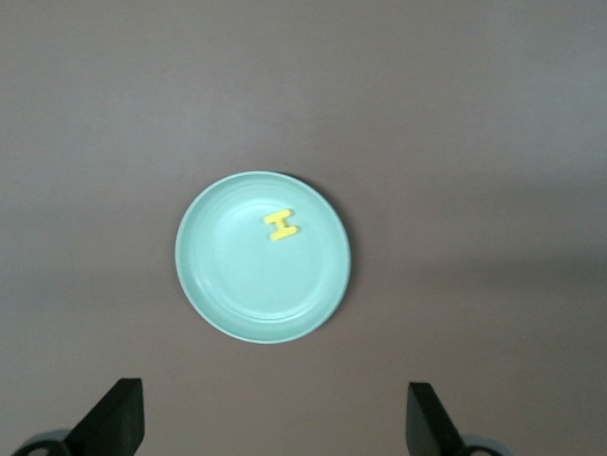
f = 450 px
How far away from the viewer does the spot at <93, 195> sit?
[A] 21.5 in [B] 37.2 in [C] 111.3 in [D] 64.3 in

[A] 21.5 in

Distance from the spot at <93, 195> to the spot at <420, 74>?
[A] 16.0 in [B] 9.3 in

[A] 16.0 in

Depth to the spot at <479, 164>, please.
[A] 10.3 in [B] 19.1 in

[B] 19.1 in

